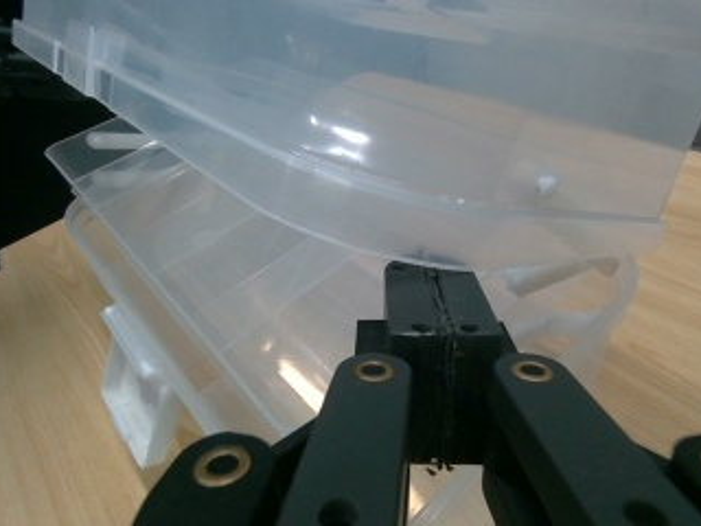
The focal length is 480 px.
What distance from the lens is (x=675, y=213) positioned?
0.36 meters

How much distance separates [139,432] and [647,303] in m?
0.31

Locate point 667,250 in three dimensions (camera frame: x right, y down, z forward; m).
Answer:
(0.232, -0.009, 0.331)

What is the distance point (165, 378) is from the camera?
22.3 centimetres

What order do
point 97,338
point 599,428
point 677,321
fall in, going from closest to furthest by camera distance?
point 599,428
point 677,321
point 97,338

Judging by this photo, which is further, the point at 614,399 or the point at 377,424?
the point at 614,399

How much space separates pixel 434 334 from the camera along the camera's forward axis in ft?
0.27

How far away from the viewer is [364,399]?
6.6cm

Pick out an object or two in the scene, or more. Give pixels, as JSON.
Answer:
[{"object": "lid", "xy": [380, 108]}]

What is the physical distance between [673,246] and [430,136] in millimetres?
316

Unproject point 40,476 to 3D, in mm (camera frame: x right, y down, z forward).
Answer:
(-189, 131, 302)

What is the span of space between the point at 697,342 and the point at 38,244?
58.6cm

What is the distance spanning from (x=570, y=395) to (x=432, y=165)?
5.4 cm

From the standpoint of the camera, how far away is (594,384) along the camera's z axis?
26.6 centimetres

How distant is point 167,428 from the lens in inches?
9.10

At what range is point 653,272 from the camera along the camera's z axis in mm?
318

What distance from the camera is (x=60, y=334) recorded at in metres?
0.40

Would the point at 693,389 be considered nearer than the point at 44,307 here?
Yes
